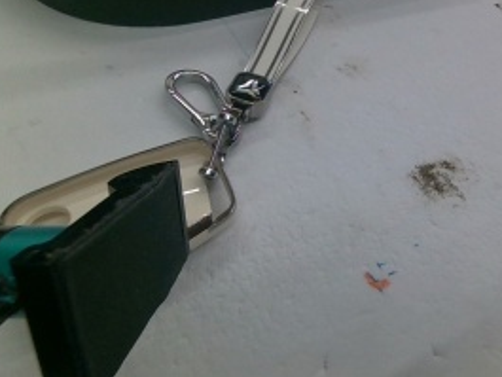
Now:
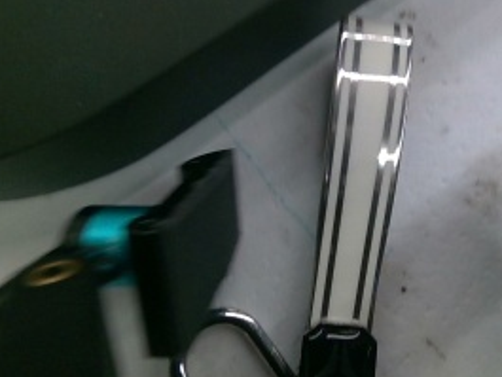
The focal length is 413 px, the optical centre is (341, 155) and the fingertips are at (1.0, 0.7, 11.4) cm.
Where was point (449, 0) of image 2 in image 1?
[352, 6]
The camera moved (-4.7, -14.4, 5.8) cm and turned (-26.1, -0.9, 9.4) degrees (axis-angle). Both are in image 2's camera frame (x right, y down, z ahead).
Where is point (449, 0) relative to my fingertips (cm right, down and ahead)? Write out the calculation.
Same point in image 1: (352, 6)
Lens distortion: small
Corrected for the turn = (352, 6) rotated by (26.1, 0.9, -9.4) degrees = (311, -271)
Parallax in y = -271 - 0 = -271 px
Pixels from centre = -271 - 155 = -426 px
Depth = (focal length * move down - pixels from centre * move ahead) / parallax = (413 * (-14.4) - (-426) * 5.8) / (-271) = (-5947.2 - (-2470.8)) / (-271) = -3476.4 / (-271) = 12.8 cm
Right of the camera = (x - centre x) * depth / focal length = (449 - 341) * 12.8 / 413 = 3.3 cm
Down from the camera = (y - centre y) * depth / focal length = (0 - 155) * 12.8 / 413 = -4.8 cm
From the fingertips = (right, down, depth) - fingertips = (3.3, -4.8, 12.8) - (1.0, 0.7, 11.4) = (2.3, -5.5, 1.4) cm
Would the fingertips close on that exact spot? no
